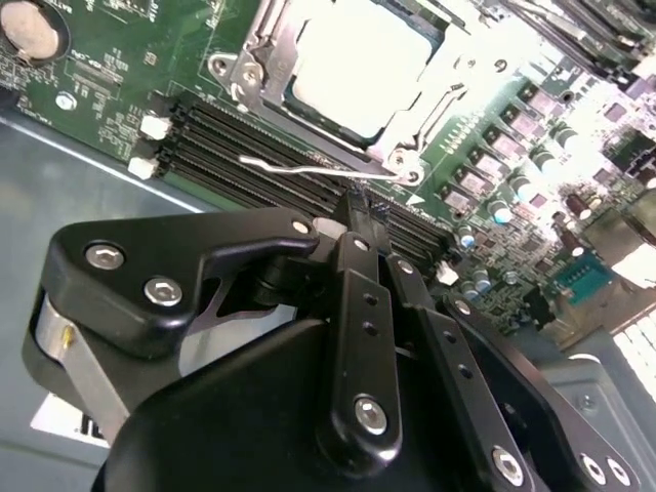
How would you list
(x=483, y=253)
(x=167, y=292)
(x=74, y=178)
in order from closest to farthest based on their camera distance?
(x=167, y=292)
(x=74, y=178)
(x=483, y=253)

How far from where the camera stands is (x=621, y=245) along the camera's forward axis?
178mm

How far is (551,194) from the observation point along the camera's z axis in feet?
0.617

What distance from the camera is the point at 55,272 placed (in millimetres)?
69

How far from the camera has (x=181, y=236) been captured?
87 millimetres

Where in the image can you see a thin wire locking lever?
[327, 172]

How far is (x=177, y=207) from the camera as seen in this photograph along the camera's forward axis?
0.189 meters

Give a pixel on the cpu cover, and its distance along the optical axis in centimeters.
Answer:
(252, 67), 15.4 centimeters

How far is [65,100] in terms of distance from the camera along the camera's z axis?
16.9 cm

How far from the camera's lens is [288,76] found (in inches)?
6.10

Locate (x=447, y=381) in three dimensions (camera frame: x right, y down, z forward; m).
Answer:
(0.023, 0.026, 0.078)

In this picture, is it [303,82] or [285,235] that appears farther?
[303,82]

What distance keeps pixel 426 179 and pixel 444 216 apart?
23 mm

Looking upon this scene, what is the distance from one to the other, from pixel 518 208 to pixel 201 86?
15.3 centimetres

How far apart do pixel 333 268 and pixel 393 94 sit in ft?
0.279

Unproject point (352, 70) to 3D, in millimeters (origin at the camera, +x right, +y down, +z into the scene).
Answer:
(10, -65, 152)

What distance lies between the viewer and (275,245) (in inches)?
4.02

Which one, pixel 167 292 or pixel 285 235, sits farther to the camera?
pixel 285 235

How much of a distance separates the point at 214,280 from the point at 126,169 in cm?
12.0
